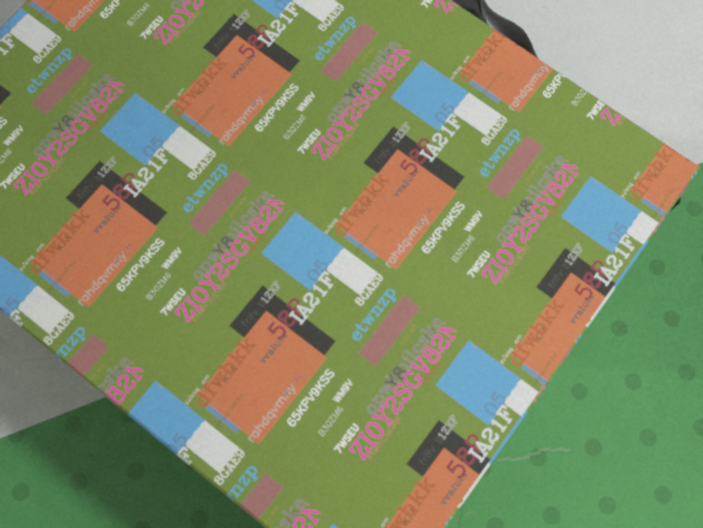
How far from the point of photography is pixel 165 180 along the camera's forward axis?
27.7 cm

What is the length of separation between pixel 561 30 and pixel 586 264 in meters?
0.127

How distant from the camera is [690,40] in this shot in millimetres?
355

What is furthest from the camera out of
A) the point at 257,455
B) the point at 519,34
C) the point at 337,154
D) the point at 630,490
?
the point at 519,34

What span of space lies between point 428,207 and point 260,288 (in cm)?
5.8

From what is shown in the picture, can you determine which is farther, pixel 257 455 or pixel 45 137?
pixel 45 137

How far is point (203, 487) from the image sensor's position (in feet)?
1.005

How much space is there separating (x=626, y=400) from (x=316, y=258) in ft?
0.422

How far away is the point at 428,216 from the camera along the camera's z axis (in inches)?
10.82

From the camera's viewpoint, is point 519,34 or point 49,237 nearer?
point 49,237

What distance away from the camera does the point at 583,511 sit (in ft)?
1.001

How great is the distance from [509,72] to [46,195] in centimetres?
15.3

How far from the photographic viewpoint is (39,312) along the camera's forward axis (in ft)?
0.872

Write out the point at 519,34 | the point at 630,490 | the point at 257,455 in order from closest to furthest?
the point at 257,455 → the point at 630,490 → the point at 519,34

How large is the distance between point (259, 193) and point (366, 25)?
0.068 metres

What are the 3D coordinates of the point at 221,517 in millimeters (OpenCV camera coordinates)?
(-45, 87, 304)

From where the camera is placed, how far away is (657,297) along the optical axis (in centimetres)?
32.6

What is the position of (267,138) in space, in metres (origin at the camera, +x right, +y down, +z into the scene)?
(-0.027, -0.040, 0.281)

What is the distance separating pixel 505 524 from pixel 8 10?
27.6 cm

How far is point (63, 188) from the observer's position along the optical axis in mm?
276

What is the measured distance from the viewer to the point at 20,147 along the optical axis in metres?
0.280

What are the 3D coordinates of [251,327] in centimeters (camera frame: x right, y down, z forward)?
(-3.0, 1.9, 26.5)
